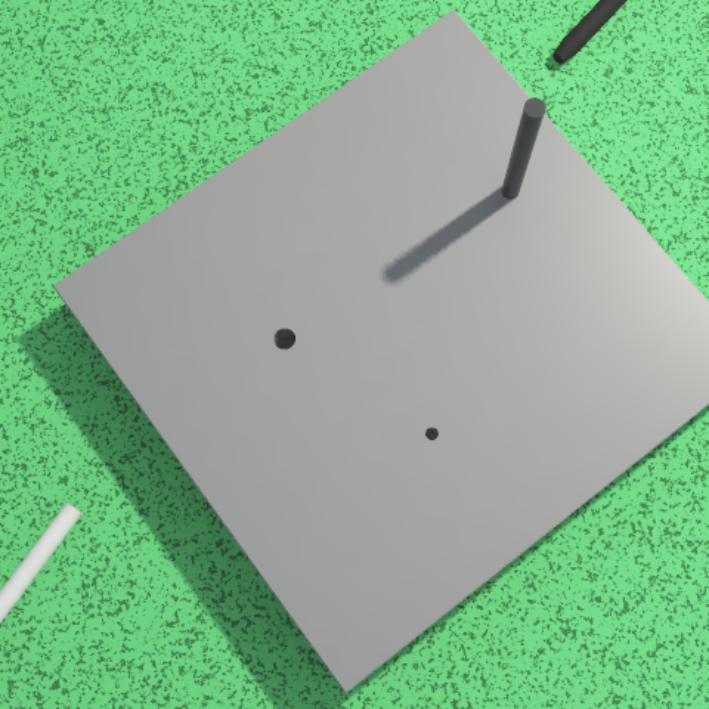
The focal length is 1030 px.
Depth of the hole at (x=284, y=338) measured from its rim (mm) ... 10
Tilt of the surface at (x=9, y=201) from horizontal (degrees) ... 0
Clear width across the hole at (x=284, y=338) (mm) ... 8
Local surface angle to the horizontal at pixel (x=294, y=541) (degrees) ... 0
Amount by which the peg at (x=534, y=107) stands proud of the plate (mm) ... 65
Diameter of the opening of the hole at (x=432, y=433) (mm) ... 5
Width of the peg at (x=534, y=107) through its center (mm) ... 7
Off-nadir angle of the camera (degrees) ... 14
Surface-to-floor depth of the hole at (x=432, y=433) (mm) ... 6
